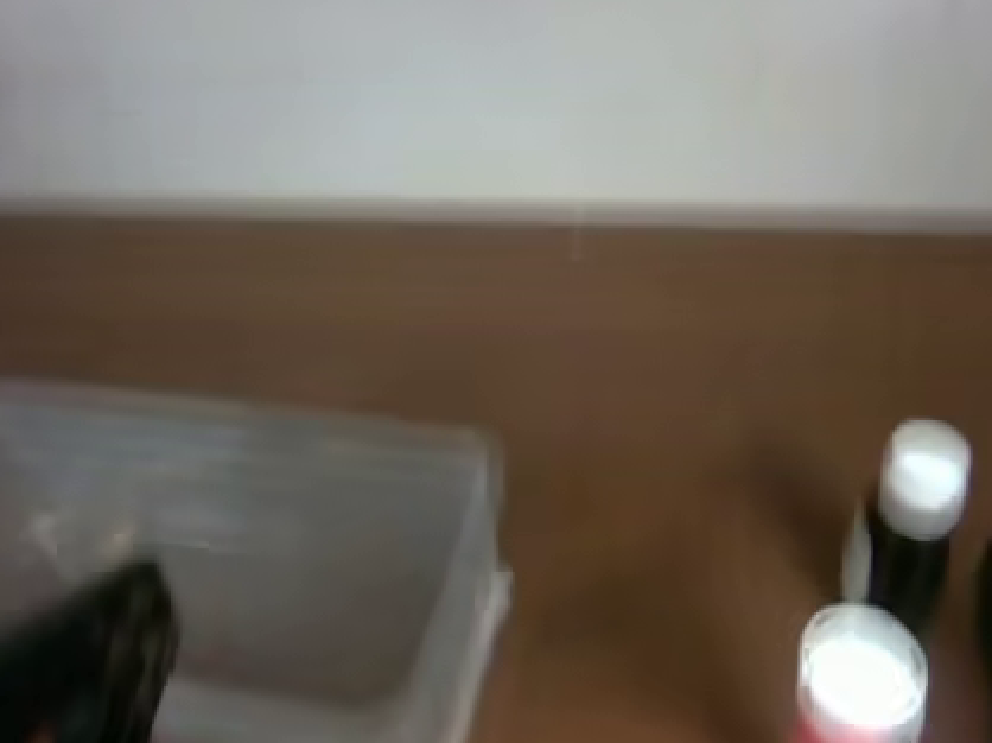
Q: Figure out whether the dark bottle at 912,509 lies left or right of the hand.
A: right
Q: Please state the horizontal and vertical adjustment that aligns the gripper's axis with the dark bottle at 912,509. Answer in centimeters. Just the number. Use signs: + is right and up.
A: 14.5, -12.6
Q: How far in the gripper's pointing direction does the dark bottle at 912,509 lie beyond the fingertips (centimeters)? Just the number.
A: 17.4
